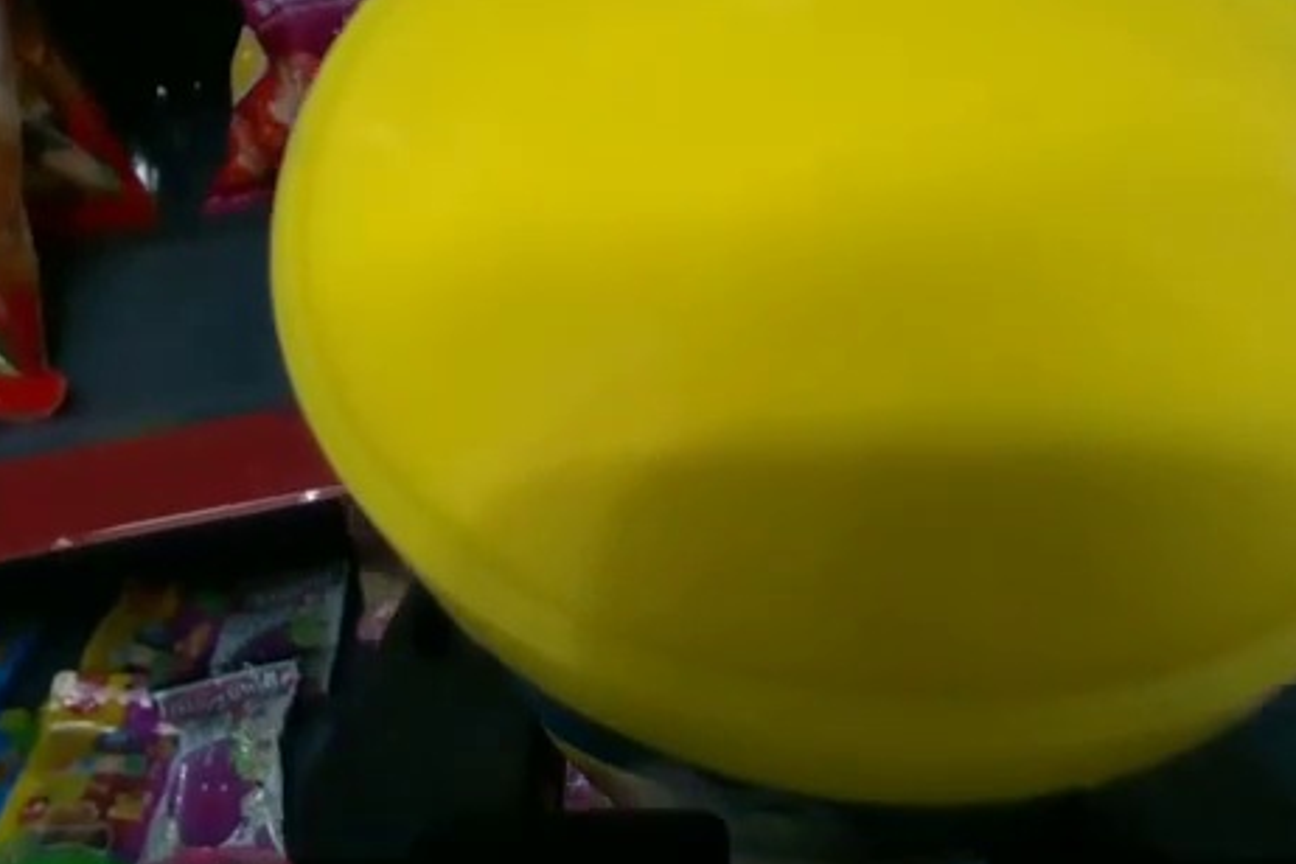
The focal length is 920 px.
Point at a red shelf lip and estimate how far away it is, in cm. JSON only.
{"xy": [225, 469], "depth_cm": 34.9}
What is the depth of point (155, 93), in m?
0.550
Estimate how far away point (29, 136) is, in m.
0.449
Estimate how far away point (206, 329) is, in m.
0.390
